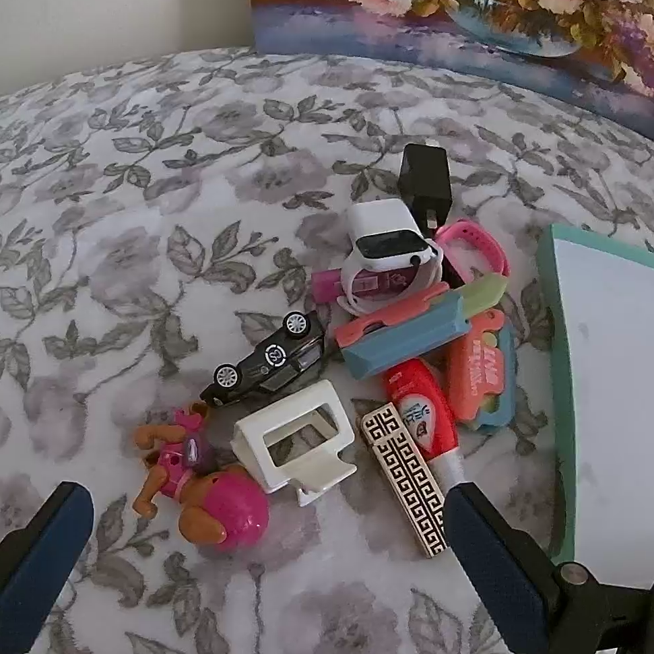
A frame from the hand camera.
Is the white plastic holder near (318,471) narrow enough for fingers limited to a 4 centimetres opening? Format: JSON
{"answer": false}
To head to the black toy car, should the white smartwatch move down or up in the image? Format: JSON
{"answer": "down"}
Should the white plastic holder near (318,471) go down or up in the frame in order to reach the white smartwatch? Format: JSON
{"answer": "up"}
